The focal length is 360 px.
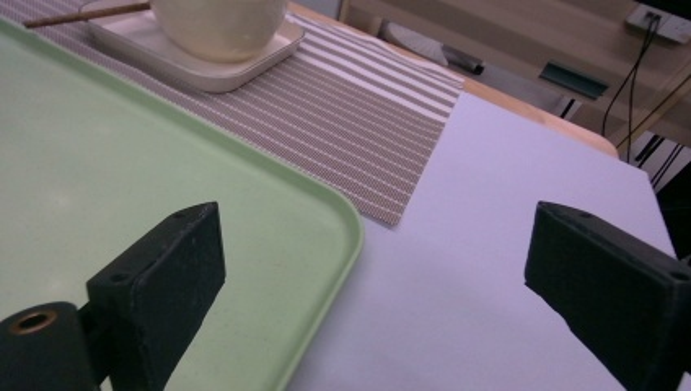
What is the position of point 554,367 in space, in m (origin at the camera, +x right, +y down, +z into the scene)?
(0.109, 0.090, 0.183)

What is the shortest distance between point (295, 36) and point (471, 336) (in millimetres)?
315

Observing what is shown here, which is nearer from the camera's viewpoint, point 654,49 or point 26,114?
point 26,114

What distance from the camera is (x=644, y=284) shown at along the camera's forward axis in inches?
2.56

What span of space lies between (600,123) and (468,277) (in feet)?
4.57

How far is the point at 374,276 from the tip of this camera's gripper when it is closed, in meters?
0.09

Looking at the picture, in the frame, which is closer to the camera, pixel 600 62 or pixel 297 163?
pixel 297 163

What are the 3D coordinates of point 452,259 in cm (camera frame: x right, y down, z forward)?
(6.6, 4.0, 21.7)

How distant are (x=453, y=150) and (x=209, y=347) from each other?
238 mm

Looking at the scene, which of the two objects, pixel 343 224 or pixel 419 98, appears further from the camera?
pixel 419 98

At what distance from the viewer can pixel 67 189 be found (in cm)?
18.4

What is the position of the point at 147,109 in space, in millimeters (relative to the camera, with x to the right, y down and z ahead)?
(-134, -58, 239)

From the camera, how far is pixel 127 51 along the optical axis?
277mm

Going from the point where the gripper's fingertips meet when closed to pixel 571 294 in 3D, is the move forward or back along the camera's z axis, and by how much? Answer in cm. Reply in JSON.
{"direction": "back", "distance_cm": 3.0}

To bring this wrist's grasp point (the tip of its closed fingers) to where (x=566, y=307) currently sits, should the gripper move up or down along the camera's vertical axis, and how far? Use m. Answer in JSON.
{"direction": "down", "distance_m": 0.020}

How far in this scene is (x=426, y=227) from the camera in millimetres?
231

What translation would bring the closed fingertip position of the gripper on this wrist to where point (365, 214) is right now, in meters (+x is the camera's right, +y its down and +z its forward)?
(0.005, 0.006, 0.115)

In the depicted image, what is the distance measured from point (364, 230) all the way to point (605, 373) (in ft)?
0.49

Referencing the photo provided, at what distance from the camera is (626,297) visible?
6.9 cm

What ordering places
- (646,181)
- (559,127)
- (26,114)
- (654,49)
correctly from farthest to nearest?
(654,49) → (559,127) → (646,181) → (26,114)

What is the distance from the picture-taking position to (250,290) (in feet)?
0.56

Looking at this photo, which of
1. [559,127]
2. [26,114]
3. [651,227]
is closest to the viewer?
[26,114]

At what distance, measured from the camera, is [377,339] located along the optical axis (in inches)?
6.72

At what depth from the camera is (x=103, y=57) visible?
0.27m

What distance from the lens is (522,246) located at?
0.787ft

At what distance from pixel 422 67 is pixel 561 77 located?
1.06 meters

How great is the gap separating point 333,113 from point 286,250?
0.15 metres
